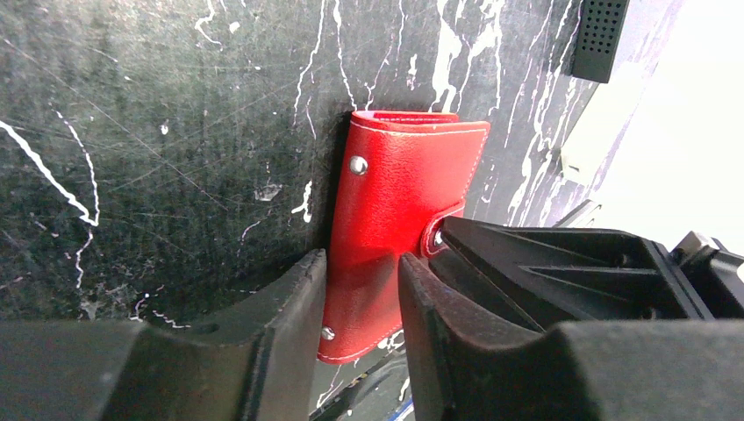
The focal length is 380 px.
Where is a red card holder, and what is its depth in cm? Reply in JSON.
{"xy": [411, 157], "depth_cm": 13.2}
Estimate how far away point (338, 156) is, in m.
0.135
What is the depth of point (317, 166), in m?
0.130
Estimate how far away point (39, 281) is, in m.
0.083
